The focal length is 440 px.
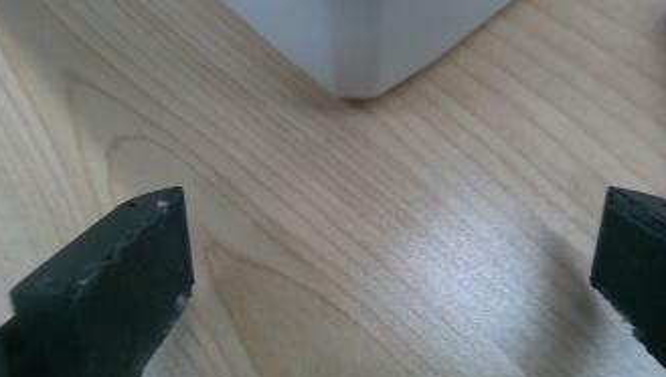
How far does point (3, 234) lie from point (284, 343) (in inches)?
3.12

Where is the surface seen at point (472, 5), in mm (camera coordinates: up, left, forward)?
(44, -34, 103)

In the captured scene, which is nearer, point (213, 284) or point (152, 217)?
point (152, 217)

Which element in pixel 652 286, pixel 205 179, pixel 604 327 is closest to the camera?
pixel 652 286

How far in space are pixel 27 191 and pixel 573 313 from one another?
0.142 meters

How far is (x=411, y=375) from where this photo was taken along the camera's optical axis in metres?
0.096

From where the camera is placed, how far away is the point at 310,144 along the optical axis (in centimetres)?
12.1

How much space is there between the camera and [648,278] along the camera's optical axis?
72mm

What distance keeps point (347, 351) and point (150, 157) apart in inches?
2.90

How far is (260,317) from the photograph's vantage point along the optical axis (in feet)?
0.339

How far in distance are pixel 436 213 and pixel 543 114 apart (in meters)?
0.043

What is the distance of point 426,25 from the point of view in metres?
0.095

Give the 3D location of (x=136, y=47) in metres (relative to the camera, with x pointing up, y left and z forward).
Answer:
(0.044, 0.061, 0.138)

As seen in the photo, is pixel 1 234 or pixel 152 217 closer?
pixel 152 217

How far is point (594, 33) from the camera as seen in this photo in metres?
0.130

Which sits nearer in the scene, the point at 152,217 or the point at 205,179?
the point at 152,217

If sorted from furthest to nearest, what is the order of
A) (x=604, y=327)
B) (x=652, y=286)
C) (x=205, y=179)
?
(x=205, y=179)
(x=604, y=327)
(x=652, y=286)

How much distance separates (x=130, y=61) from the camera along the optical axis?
0.136m

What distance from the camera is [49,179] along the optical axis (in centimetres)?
12.2

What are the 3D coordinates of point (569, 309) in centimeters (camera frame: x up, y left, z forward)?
(-2.8, -5.5, 9.9)

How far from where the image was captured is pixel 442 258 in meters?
0.106

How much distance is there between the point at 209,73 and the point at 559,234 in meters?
0.107

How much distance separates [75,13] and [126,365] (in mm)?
126
